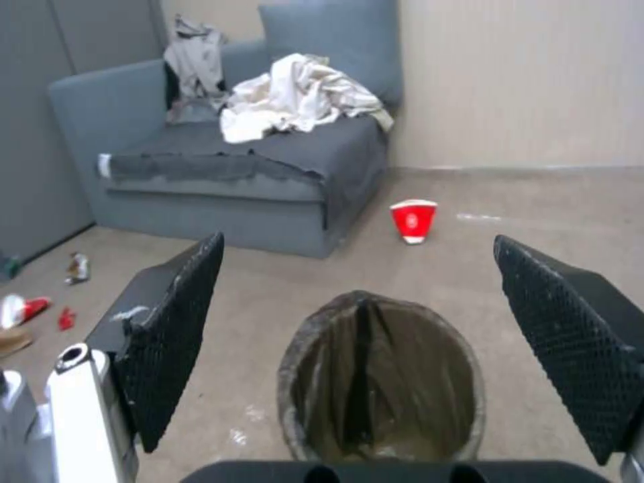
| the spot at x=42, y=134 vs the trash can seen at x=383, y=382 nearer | the trash can seen at x=383, y=382 |
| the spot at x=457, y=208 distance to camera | 129cm |
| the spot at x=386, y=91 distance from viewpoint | 148cm |
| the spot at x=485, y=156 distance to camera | 151cm |
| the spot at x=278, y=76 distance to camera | 134cm |
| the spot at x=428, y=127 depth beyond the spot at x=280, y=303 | 55cm |
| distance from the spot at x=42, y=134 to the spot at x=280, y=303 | 139cm |
